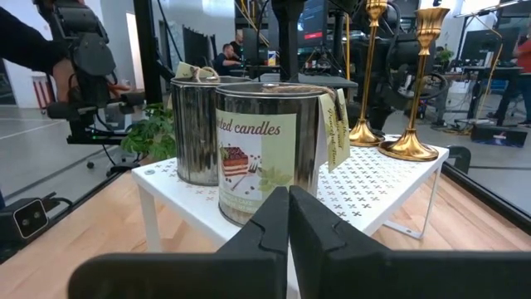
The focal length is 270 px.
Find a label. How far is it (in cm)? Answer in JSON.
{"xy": [257, 136], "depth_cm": 15.7}
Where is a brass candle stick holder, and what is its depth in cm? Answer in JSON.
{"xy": [406, 149], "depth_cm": 31.8}
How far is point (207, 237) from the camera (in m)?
0.18
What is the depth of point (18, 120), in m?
4.30
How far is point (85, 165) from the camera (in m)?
2.73
